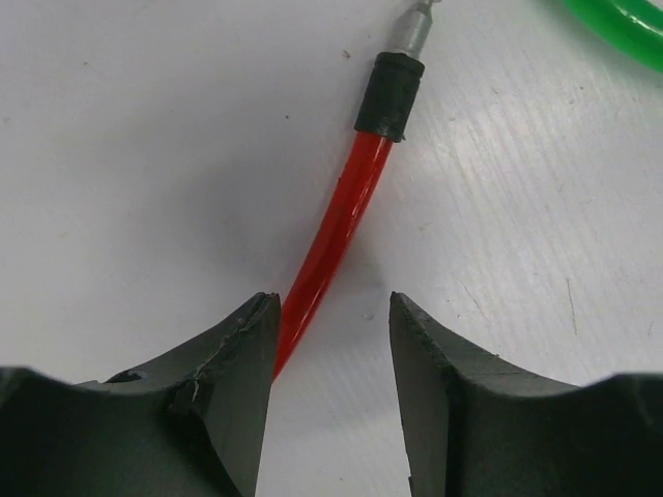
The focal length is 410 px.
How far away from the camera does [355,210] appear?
5.67 inches

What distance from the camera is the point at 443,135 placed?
0.14m

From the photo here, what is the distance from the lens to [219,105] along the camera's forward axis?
14.9 centimetres

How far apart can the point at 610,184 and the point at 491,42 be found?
65mm

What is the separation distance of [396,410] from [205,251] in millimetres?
105

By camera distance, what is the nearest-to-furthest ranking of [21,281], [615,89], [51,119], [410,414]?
1. [410,414]
2. [615,89]
3. [51,119]
4. [21,281]

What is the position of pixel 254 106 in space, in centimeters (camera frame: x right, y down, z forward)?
(-2.8, -5.3, 14.8)

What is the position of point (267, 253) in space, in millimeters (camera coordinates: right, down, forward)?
(-25, 0, 162)

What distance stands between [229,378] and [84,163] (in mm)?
123

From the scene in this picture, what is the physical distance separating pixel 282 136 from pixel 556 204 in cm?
10.3

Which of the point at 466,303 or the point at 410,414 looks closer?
the point at 410,414

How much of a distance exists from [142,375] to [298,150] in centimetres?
10.0

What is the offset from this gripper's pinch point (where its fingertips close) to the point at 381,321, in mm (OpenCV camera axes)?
(20, 10, 15)

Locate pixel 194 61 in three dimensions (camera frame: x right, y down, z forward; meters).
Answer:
(-0.050, -0.069, 0.145)

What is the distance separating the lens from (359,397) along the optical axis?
0.17 meters

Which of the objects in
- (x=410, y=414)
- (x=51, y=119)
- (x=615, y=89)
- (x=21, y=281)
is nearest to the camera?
(x=410, y=414)

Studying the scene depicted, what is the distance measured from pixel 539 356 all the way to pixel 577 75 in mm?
105

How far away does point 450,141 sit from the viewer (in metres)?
0.14

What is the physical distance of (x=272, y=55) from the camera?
5.60 inches

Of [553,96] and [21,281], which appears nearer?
[553,96]

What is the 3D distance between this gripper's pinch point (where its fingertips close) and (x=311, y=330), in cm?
2.6

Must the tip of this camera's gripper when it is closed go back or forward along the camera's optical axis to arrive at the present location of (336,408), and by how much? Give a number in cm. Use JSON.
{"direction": "forward", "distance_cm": 2.8}

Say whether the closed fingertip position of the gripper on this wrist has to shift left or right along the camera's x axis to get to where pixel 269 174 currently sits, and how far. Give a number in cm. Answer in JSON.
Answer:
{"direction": "left", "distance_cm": 2.4}

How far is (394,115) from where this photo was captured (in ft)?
0.42

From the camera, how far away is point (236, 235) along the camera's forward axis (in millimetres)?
161

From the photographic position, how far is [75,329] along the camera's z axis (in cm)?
18.0

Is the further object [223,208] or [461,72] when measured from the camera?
[223,208]
